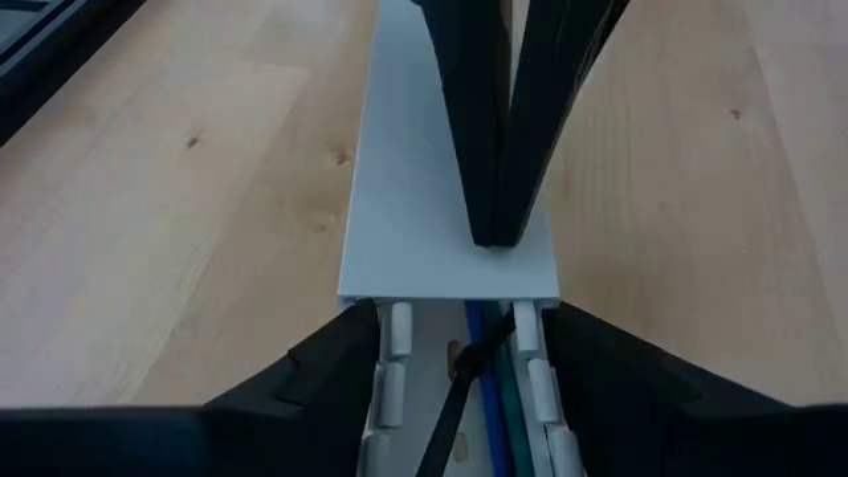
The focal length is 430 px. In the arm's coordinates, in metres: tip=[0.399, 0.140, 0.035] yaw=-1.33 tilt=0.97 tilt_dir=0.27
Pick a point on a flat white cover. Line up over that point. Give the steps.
Flat white cover: at (444, 186)
Where the gripper would land: (466, 317)
Offset right in the picture ≈ -0.005 m
Offset up in the picture ≈ 0.033 m
Picture right, in the arm's axes = (cos(yaw), sin(yaw)) = (cos(-1.33), sin(-1.33)) = (0.238, -0.971)
Picture up, in the arm's axes = (-sin(yaw), cos(yaw)) = (0.971, 0.238)
Move = offset right × picture right + offset up × picture up = -0.005 × (0.238, -0.971) + 0.033 × (0.971, 0.238) = (0.031, 0.013) m
Target = tip + move = (0.399, 0.140) + (0.031, 0.013) = (0.430, 0.153) m
Length of the move = √(0.031² + 0.013²) = 0.034 m
Lined up before the move (within 0.02 m)? 0.034 ≥ 0.02, so no
